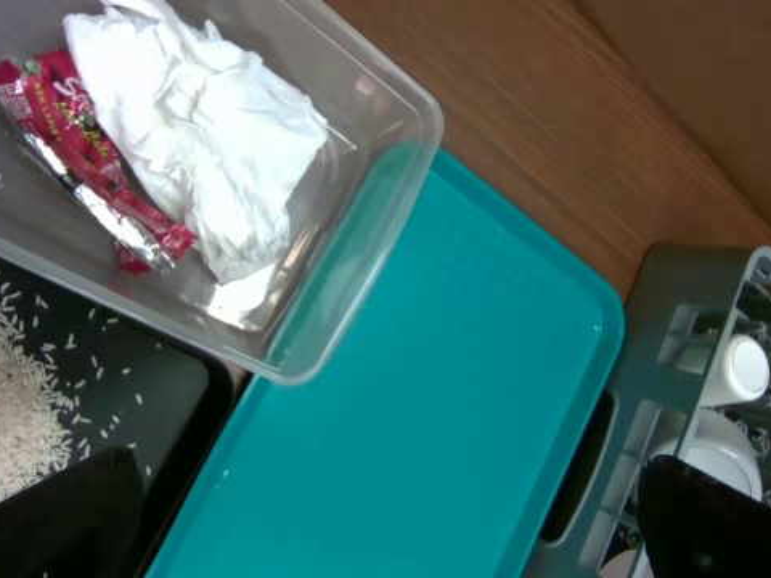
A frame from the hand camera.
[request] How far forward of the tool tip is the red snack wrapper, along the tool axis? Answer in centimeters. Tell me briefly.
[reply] 21.9 centimetres ahead.
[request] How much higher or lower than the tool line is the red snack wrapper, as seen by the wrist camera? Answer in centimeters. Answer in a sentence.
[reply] I'd say 4.9 centimetres up.
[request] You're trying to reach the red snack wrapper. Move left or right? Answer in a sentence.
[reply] I'm going with left.
